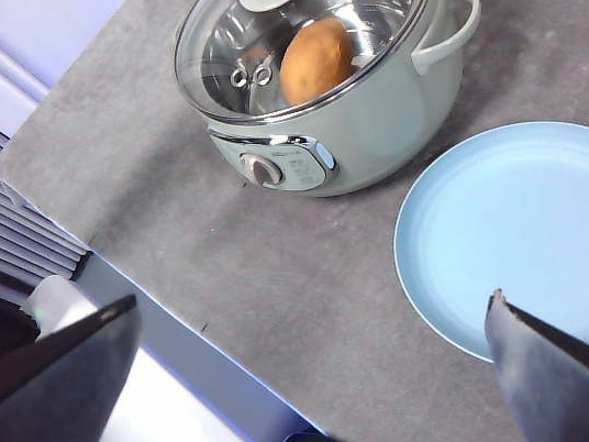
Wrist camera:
What is the Euclidean distance between the orange-brown potato @ 315,58 and pixel 269,168?
[1] 10.9 cm
[2] 5.4 cm
[1]
What is the Euclidean distance between the light blue plate @ 532,231 and pixel 240,240?
[1] 44.8 cm
[2] 27.5 cm
[2]
At what distance from the camera does pixel 74,218 appear?
[1] 93.9 cm
[2] 44.8 cm
[3] 64.9 cm
[4] 30.9 cm
[3]
Work out how far the light blue plate @ 532,231 is from the camera's viewpoint.
[1] 22.9 cm
[2] 13.8 cm
[3] 38.0 cm
[3]
If you measured from the camera, would pixel 35,427 or pixel 463,28 be closer?
[1] pixel 463,28
[2] pixel 35,427
[2]
i need the depth for the orange-brown potato @ 315,58
[1] 29.7 cm
[2] 63.2 cm
[3] 43.3 cm
[4] 20.4 cm
[3]
Can you tell how far the pale green steamer @ 373,114 is from the camera?
[1] 37.9 cm
[2] 72.9 cm
[1]
